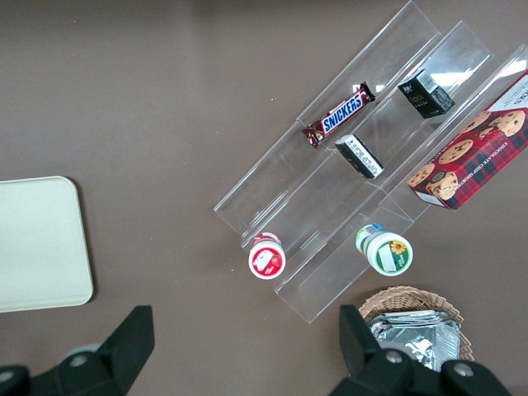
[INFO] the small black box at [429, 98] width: 44 millimeters
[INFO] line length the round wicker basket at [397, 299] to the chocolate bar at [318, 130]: 358 millimeters
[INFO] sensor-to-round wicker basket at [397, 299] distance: 624 millimeters
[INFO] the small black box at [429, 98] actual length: 72 millimeters
